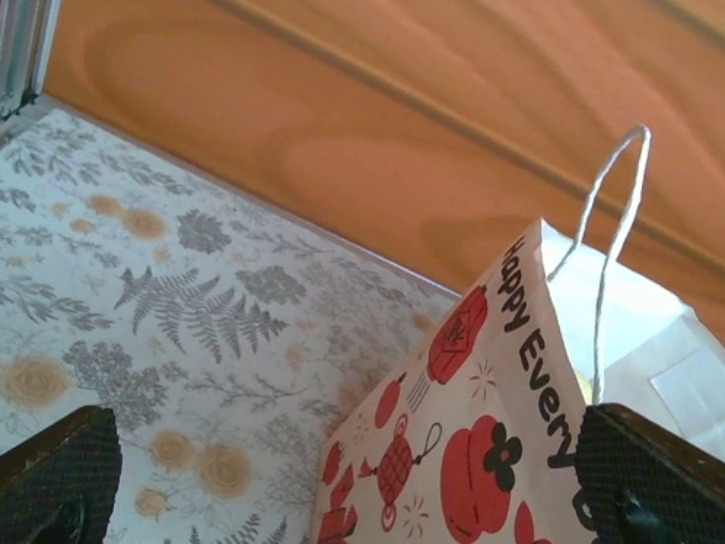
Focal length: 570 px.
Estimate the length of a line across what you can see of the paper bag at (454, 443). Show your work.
Actual size ≈ 27.9 cm
Opposite edges: (315, 511), (699, 325)
Apparent size = √((699 - 315)² + (511 - 325)²) = 427 px
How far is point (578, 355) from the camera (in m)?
0.354
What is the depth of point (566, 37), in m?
0.565
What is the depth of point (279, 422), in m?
0.460
